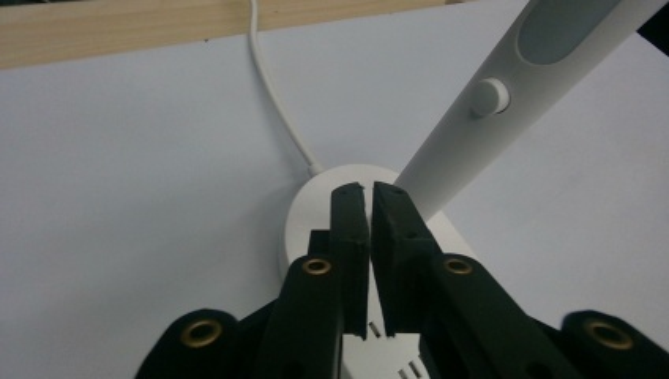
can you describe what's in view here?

a black gripper with brass-coloured fittings is in front of a white device that has a rounded base and a slanted arm with a knob on it. a white cable runs from the base across a white surface towards a strip of light wood.

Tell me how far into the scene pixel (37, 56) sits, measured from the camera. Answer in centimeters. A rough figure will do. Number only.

23

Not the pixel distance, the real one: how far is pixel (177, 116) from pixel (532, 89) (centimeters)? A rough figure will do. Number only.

22

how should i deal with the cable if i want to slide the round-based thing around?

move it gently and leave some slack so the cable doesn't get yanked.

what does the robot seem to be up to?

probably reaching for the white device

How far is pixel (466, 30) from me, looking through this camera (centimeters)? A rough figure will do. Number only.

37

